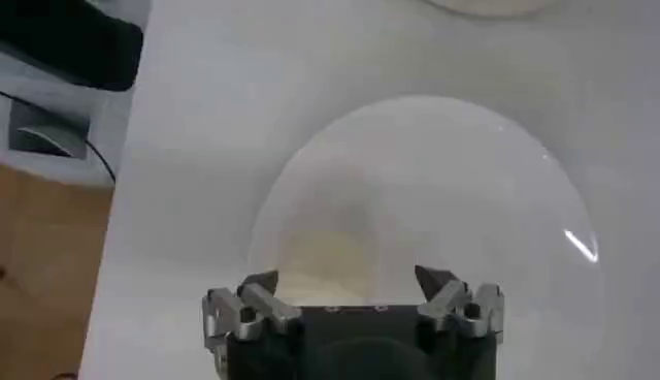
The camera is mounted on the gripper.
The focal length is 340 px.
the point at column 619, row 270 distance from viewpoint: 0.320 metres
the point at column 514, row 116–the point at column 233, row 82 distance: 0.270 metres
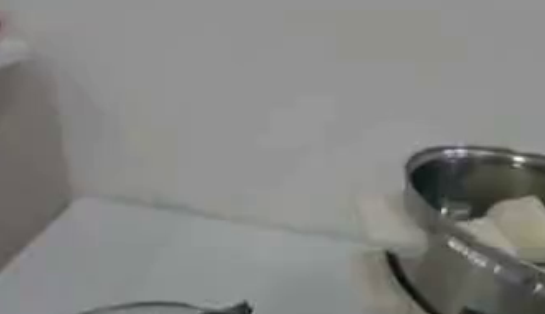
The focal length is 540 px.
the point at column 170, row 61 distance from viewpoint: 0.732 metres
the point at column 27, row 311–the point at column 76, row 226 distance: 0.181 metres
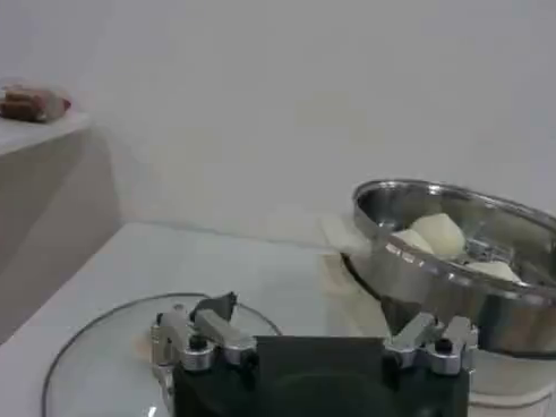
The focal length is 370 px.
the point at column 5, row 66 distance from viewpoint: 0.700 metres
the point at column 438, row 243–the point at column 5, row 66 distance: 0.804 metres
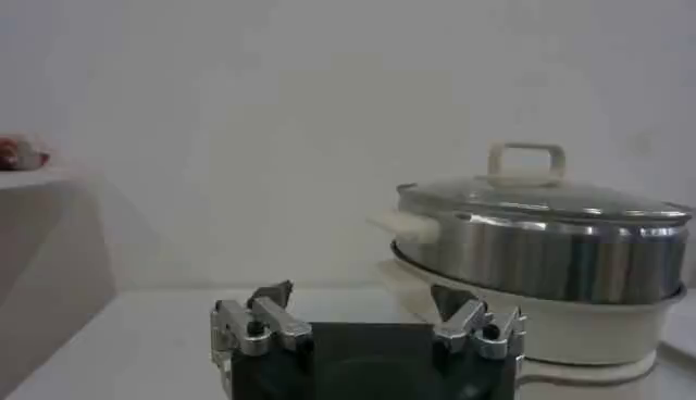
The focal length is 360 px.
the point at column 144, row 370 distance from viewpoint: 0.410 metres
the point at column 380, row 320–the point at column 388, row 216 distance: 0.264 metres
